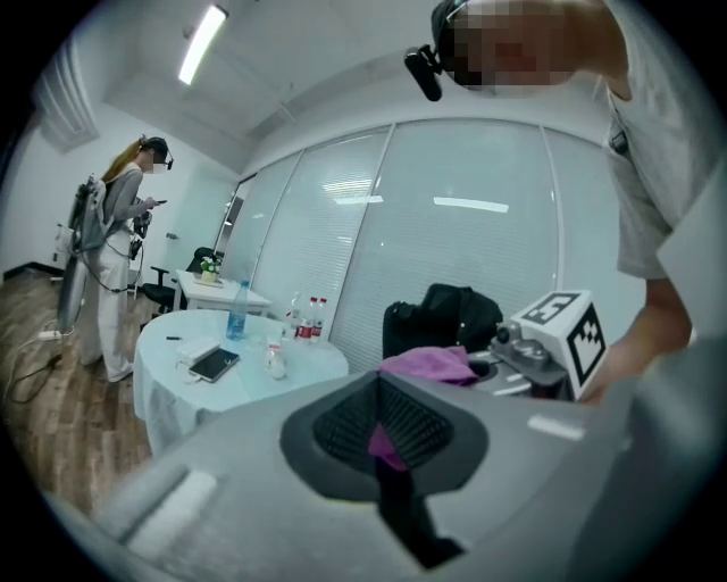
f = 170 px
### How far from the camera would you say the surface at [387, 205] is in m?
1.03 metres

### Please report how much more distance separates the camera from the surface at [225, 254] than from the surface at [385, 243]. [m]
1.12 metres

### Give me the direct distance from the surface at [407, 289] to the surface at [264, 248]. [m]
1.51 metres

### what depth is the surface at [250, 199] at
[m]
2.04 metres

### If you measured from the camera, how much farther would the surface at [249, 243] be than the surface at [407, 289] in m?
0.86 metres

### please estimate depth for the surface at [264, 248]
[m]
1.57 metres

